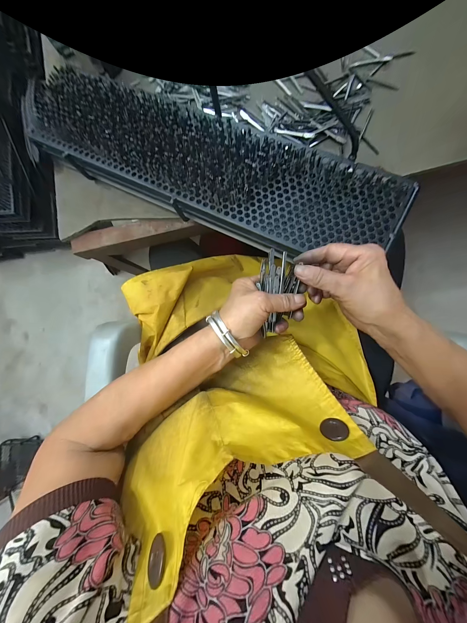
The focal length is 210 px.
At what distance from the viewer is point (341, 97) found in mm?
335

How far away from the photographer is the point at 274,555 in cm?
14.1

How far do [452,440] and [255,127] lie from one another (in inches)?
21.16

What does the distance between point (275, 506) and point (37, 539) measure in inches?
6.73

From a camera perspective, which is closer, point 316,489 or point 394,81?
point 316,489

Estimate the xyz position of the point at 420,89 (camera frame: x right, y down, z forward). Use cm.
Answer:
(31.7, -37.6, 35.6)

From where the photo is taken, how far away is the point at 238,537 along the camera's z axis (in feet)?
0.493

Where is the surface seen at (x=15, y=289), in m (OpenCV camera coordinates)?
(-0.899, -0.092, 0.866)

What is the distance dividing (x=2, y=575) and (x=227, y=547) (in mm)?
143

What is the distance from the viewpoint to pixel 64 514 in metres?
0.161

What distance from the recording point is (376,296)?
0.193 meters

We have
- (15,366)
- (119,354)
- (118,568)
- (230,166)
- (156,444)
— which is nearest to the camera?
(118,568)

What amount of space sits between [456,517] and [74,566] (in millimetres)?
275

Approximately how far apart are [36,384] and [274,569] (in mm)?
1196

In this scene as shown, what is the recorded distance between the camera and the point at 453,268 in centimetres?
79.7

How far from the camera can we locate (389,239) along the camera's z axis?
10.53 inches

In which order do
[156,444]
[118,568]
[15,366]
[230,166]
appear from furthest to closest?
[15,366] → [230,166] → [156,444] → [118,568]

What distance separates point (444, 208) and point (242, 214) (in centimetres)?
91.8

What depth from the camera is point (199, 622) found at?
0.118m

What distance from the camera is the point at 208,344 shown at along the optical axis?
0.723 feet

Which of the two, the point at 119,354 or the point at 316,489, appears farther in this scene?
the point at 119,354

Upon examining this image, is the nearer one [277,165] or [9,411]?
[277,165]

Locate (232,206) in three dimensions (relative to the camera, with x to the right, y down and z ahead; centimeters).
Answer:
(-0.1, -15.1, 30.3)
